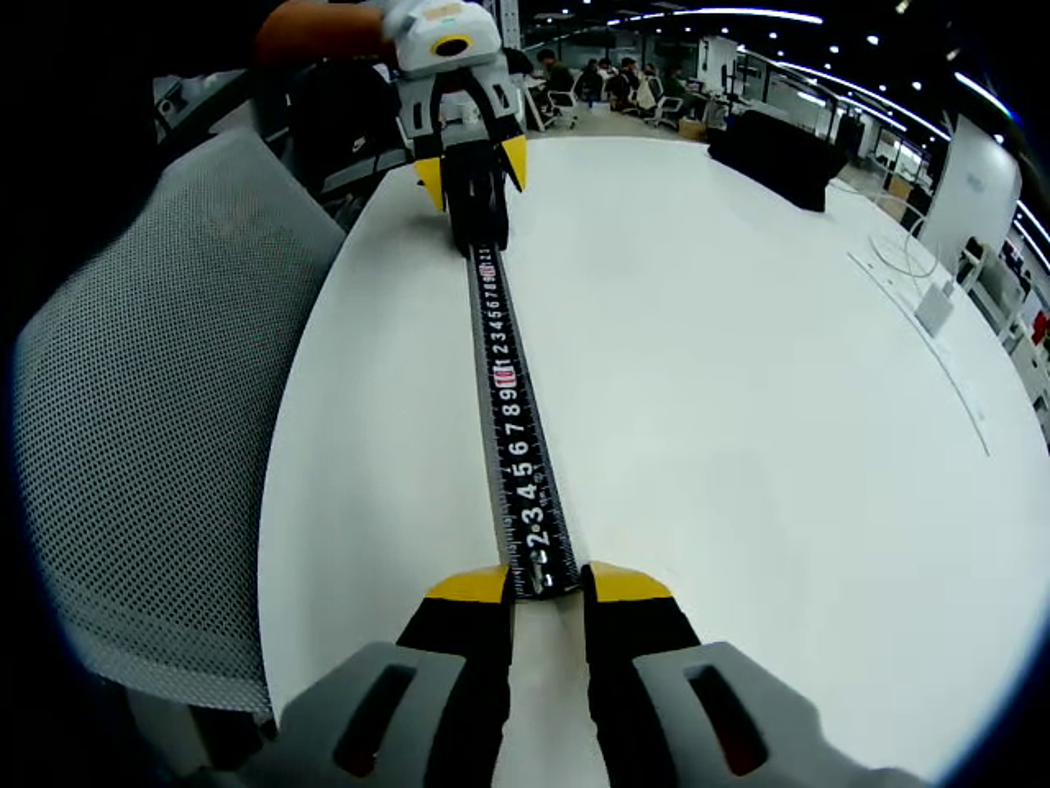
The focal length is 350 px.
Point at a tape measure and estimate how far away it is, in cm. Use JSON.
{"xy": [527, 508], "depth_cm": 13.1}
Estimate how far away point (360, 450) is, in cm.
16.1
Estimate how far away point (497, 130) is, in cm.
21.5
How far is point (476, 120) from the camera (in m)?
0.898
